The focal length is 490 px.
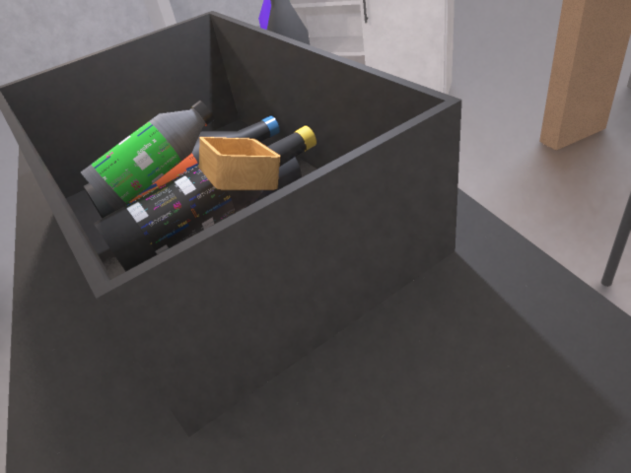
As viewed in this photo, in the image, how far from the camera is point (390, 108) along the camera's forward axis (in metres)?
0.602

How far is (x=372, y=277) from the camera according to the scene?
57.3 centimetres

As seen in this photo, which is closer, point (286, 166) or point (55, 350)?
point (55, 350)

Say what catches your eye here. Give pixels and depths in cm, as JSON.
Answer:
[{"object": "bottle", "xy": [182, 209], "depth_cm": 58.3}, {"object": "tray", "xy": [239, 167], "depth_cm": 50.2}]

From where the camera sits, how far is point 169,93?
93.1cm

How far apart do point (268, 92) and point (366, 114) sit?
0.275 metres

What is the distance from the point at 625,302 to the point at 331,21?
1.860 metres

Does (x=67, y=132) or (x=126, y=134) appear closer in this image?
(x=67, y=132)

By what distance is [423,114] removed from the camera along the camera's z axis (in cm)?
50.4

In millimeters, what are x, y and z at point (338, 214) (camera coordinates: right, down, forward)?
(23, -22, 487)

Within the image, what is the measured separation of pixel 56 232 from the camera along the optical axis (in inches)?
32.96

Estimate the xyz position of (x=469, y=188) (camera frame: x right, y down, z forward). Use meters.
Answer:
(0.569, -0.176, 1.807)

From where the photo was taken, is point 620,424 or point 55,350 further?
point 55,350

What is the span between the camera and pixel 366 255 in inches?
21.49

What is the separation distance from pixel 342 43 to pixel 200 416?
224.1 cm

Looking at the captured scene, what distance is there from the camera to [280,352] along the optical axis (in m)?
0.537

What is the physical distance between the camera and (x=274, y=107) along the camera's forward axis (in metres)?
0.875

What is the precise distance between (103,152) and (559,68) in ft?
5.131
